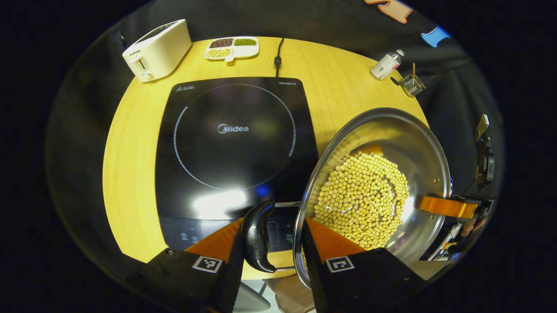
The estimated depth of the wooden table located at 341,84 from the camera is 0.274 metres.
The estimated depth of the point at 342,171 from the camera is 0.185 metres.
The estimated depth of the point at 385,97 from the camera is 0.300 metres.
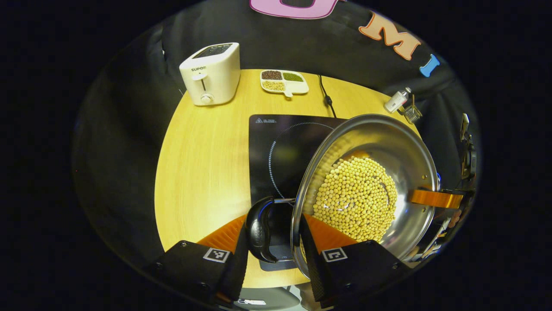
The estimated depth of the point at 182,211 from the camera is 0.193 metres.
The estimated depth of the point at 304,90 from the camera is 0.330 metres.
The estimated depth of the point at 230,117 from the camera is 0.279 metres.
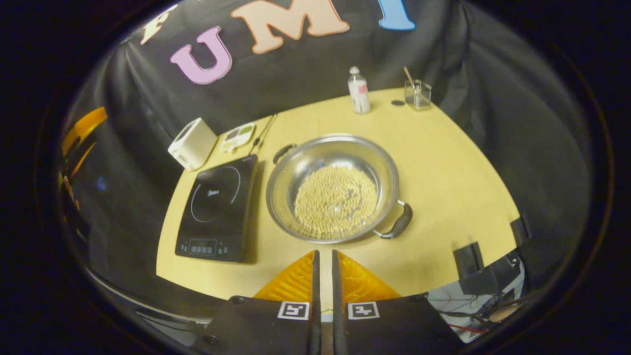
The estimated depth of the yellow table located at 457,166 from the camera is 0.340 metres.
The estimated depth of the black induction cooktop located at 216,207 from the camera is 0.398 metres.
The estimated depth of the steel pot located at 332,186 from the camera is 0.413 metres.
